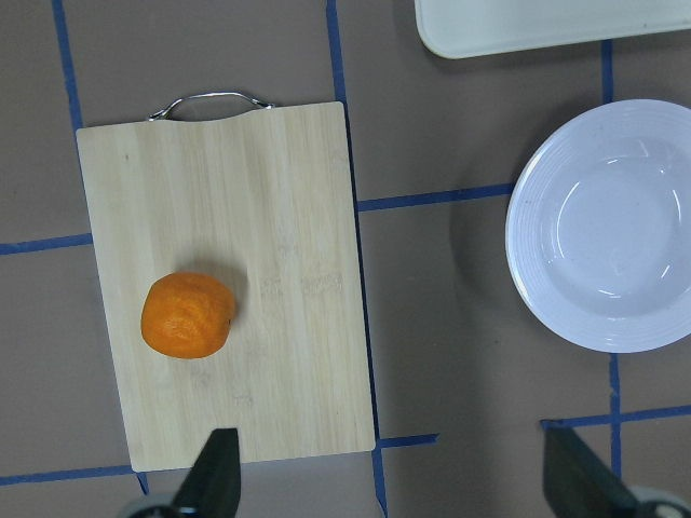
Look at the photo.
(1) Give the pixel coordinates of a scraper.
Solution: no scraper in this image
